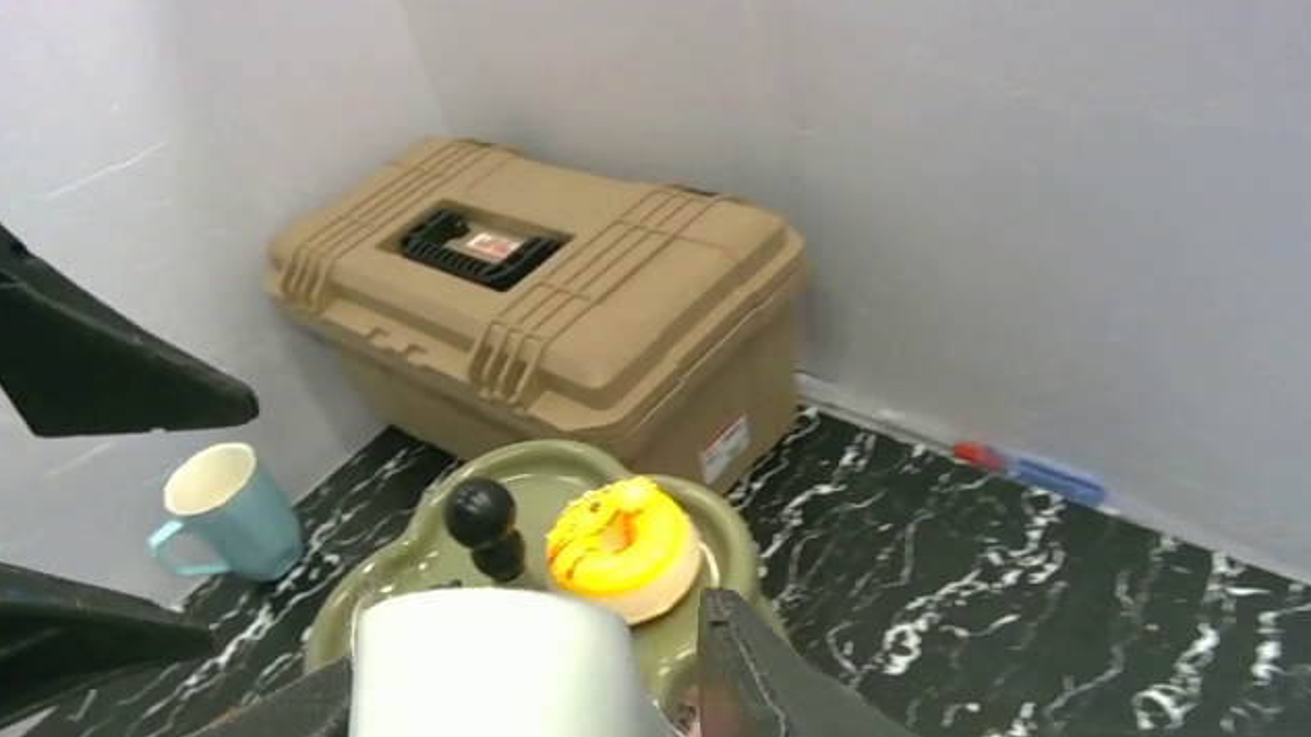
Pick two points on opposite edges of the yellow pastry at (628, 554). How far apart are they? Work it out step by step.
Actual size ≈ 6.4 cm
Opposite edges: (571, 505), (678, 597)
Size in pixels = √((678 − 571)² + (597 − 505)²) = 141 px
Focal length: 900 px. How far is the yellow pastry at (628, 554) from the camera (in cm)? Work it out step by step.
Depth = focal length × actual size / size in pixels = 900 × 6.4 / 141 = 40.9 cm
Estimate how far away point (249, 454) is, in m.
0.764
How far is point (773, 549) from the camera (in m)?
0.709
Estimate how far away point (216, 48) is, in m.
0.729
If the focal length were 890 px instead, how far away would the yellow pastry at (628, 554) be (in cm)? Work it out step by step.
Depth = focal length × actual size / size in pixels = 890 × 6.4 / 141 = 40.4 cm
